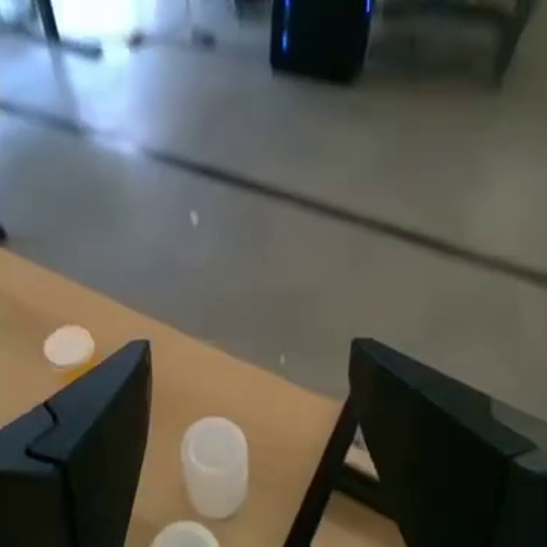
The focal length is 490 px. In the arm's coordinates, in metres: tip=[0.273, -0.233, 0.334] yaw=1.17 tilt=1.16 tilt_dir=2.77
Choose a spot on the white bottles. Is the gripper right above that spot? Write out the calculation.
White bottles: at (213, 462)
Spot straight below the gripper: below the picture
Error right in the picture ≈ -0.017 m
Error up in the picture ≈ 0.041 m
Picture right, in the arm's axes = (cos(yaw), sin(yaw)) = (cos(1.17), sin(1.17)) = (0.390, 0.921)
Picture up, in the arm's axes = (-sin(yaw), cos(yaw)) = (-0.921, 0.390)
Move = error right × picture right + error up × picture up = -0.017 × (0.390, 0.921) + 0.041 × (-0.921, 0.390) = (-0.044, 0.000) m
Target = tip + move = (0.273, -0.233) + (-0.044, 0.000) = (0.229, -0.233) m
Distance to move = √((-0.044)² + 0.000²) = 0.044 m
Lined up (within 0.02 m)? 0.044 ≥ 0.02, so no
